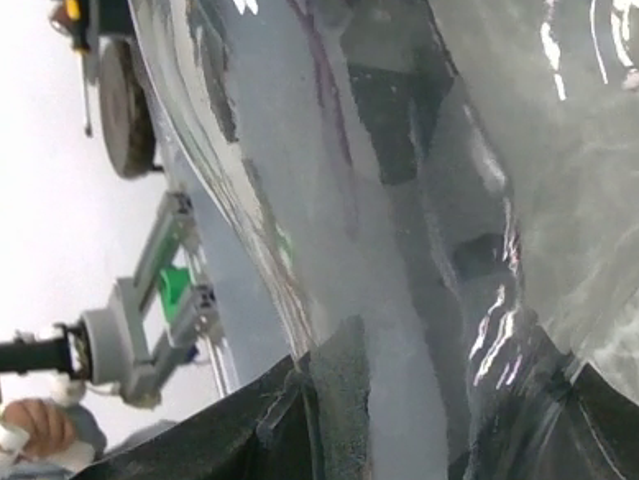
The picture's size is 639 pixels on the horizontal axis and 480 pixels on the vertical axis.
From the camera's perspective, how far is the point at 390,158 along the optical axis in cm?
8.5

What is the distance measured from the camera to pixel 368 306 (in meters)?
0.085

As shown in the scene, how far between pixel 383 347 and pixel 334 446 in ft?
0.103

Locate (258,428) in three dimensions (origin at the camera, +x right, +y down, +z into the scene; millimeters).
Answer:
(-7, 23, 92)

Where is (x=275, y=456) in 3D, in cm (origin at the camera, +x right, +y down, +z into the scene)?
(-0.5, 2.5, 8.3)

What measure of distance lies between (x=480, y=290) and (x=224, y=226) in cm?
72.8

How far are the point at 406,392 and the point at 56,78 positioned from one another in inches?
113.51

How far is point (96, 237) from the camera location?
8.390 ft

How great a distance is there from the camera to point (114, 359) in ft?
3.502

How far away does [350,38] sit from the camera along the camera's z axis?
0.085m

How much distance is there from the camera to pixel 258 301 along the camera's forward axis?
0.729 metres

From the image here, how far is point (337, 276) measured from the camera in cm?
8.7

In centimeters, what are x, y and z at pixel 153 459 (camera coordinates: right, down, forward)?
(-1.8, 2.5, 8.5)

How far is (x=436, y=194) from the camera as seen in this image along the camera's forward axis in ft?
0.276

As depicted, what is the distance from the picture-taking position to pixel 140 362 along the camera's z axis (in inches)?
41.16
